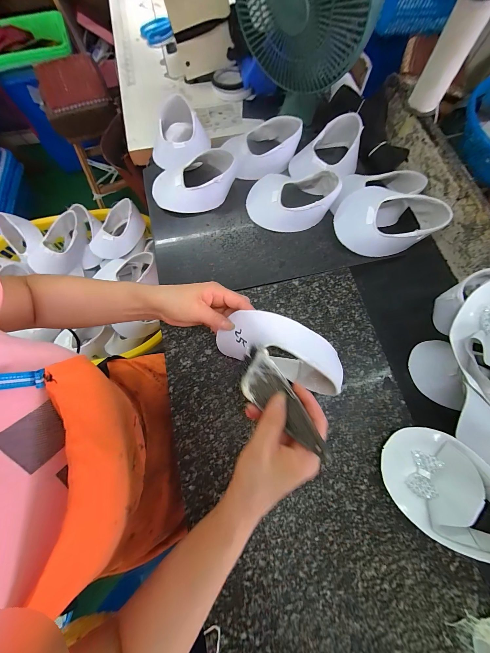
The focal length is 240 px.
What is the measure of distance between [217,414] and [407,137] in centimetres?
62.5

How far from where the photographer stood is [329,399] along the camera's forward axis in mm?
366

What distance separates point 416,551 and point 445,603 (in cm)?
5.6

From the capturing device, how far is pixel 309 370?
0.350m

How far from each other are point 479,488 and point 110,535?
427 millimetres

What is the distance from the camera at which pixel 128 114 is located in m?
0.598

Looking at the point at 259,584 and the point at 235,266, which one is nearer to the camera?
the point at 259,584

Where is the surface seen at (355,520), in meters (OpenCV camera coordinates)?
(0.146, 0.257, 0.319)

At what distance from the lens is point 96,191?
1.211 meters

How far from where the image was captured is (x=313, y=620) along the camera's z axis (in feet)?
0.936

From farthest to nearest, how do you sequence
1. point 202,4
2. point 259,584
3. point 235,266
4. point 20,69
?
point 20,69, point 202,4, point 235,266, point 259,584

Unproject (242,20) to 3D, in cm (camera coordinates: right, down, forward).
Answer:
(-0.5, -53.7, 42.3)

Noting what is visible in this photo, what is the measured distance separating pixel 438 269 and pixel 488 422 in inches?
10.91

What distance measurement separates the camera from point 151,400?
1.436 feet

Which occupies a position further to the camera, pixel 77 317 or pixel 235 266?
pixel 235 266

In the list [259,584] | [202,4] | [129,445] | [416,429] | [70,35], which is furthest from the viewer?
[70,35]

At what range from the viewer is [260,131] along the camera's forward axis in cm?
50.4

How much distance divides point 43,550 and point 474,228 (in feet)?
2.103

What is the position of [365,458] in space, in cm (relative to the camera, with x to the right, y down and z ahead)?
(17.1, 18.7, 34.2)

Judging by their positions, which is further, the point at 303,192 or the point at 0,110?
the point at 0,110

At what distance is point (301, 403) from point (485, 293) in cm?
29.6

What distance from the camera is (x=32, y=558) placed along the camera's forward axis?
15.5 cm

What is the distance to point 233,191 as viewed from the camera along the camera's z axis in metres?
0.499
